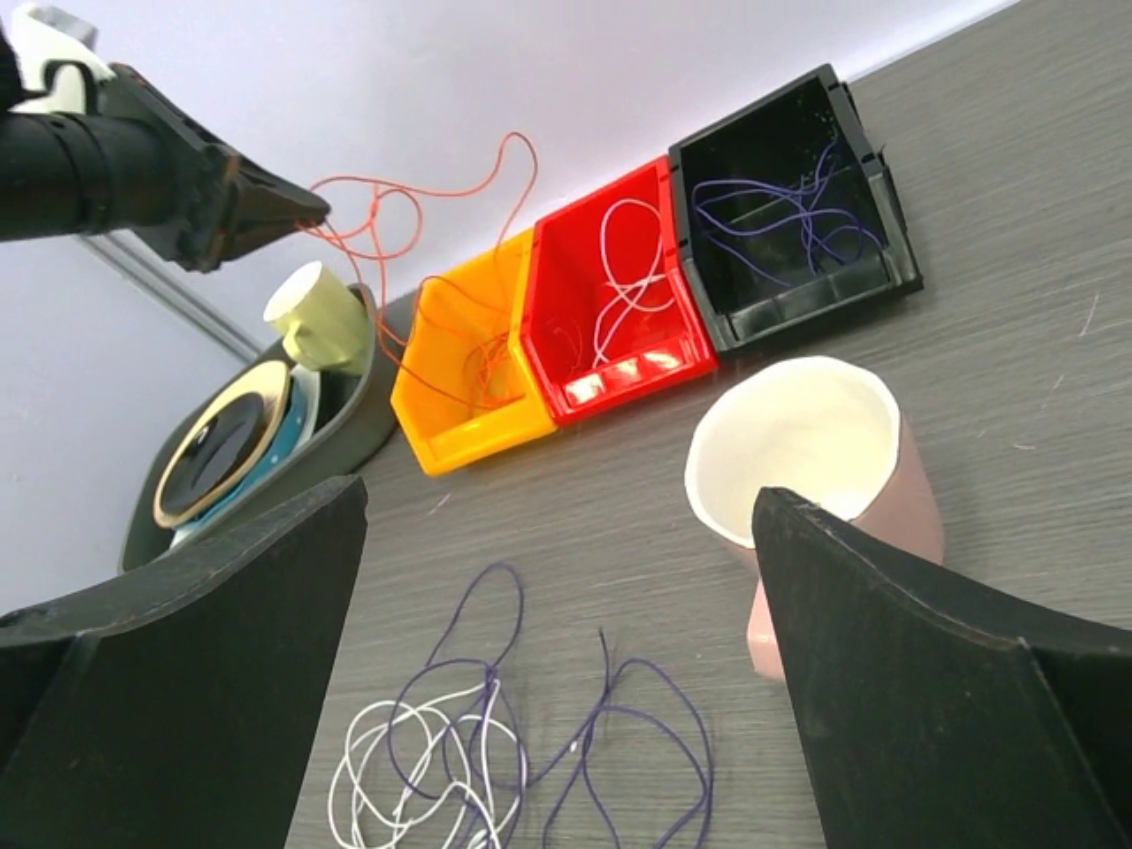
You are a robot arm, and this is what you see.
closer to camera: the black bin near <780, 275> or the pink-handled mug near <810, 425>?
the pink-handled mug
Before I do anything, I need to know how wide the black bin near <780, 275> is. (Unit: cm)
12.1 cm
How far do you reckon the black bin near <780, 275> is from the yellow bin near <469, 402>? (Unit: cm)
27.1 cm
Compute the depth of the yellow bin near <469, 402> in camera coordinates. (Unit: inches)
23.2 in
